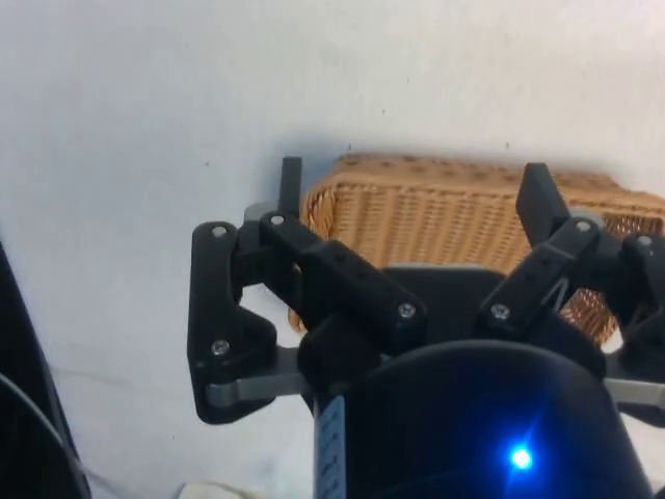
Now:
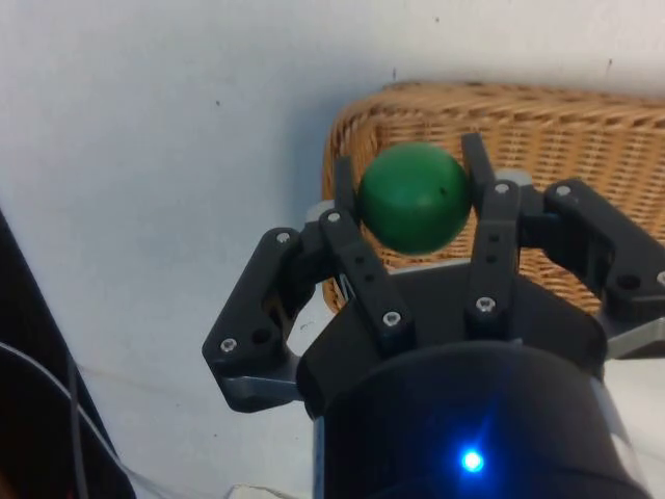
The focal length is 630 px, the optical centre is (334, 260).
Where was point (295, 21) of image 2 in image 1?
[276, 108]
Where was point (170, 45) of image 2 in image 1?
[173, 120]
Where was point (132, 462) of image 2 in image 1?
[92, 462]
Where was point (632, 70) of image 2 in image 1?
[522, 151]
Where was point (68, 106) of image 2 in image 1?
[78, 162]
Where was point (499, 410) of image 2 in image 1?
on the gripper
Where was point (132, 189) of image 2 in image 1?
[125, 228]
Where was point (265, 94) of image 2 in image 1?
[247, 158]
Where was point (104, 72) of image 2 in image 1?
[114, 138]
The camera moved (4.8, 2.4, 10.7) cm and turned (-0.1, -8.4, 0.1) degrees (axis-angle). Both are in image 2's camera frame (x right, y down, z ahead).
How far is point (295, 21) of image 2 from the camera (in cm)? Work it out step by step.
Match in image 1: (276, 108)
Lens distortion: small
With the camera's turn undone = (276, 108) rotated by (0.1, 8.4, -0.1) degrees = (368, 107)
Disparity in y = 107 - 21 = 86 px
Pixels from centre = 107 - 260 = -153 px
Depth = (focal length · move down - pixels from centre · move ahead) / disparity = (630 · 2.4 - (-153) · 10.7) / 86 = (1512 - (-1637.1)) / 86 = 3149.1 / 86 = 36.6 cm
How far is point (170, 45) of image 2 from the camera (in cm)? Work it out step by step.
Match in image 1: (173, 120)
Lens distortion: small
With the camera's turn undone = (173, 120) rotated by (0.1, 8.4, -0.1) degrees = (268, 123)
Disparity in x = 268 - 170 = 98 px
Pixels from centre = 268 - 334 = -66 px
Depth = (focal length · move right - pixels from centre · move ahead) / disparity = (630 · 4.8 - (-66) · 10.7) / 98 = (3024 - (-706.2)) / 98 = 3730.2 / 98 = 38.1 cm
